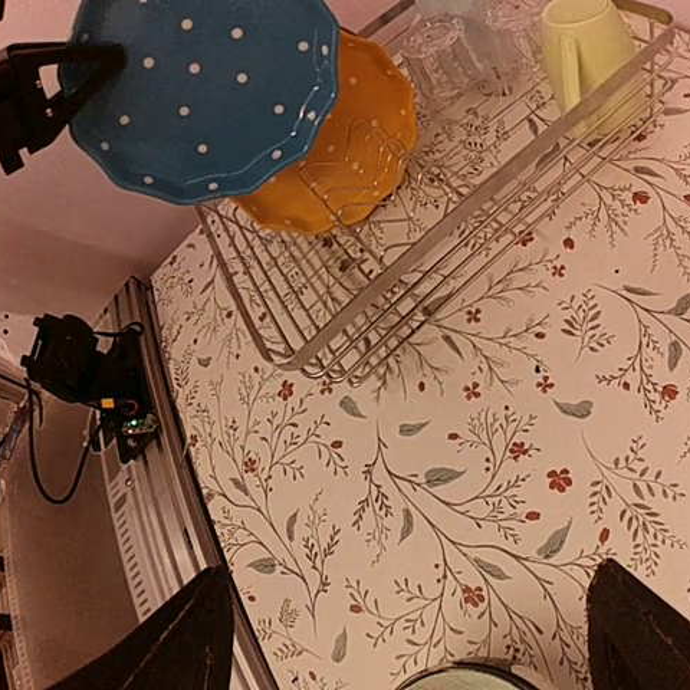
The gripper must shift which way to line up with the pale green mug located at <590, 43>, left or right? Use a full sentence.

To line up with the pale green mug located at <590, 43>, the gripper must shift right.

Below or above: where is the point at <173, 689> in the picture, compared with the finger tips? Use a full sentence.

The point at <173, 689> appears below the finger tips in the picture.

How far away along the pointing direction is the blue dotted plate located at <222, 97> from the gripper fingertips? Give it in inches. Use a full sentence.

The approach-axis offset between the TCP and the blue dotted plate located at <222, 97> is 11.1 in.

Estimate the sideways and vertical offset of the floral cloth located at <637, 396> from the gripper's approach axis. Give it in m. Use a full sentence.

The sideways and vertical offset from the gripper's axis to the floral cloth located at <637, 396> is 0.156 m to the right and 0.072 m down.

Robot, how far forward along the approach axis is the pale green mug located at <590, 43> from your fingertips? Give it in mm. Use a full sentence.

The forward offset of the pale green mug located at <590, 43> from the gripper's fingertips along the tool axis is 294 mm.

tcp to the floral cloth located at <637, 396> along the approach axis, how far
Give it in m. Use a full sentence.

The forward offset of the floral cloth located at <637, 396> from the gripper's fingertips along the tool axis is 0.193 m.

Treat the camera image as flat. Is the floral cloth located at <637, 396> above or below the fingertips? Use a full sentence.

The floral cloth located at <637, 396> appears above the fingertips in the camera image.

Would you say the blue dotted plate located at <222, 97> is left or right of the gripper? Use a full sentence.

Relative to the gripper, the blue dotted plate located at <222, 97> is on the left.

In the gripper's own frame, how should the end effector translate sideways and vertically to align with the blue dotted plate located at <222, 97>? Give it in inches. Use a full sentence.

The in-plane displacement from the gripper axis to the blue dotted plate located at <222, 97> amounts to 5.0 in to the left and 4.6 in up.

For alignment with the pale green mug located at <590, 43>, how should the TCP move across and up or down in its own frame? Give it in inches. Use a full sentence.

To line the gripper up with the pale green mug located at <590, 43> in its own frame, it should move 5.4 in to the right and 6.2 in up.

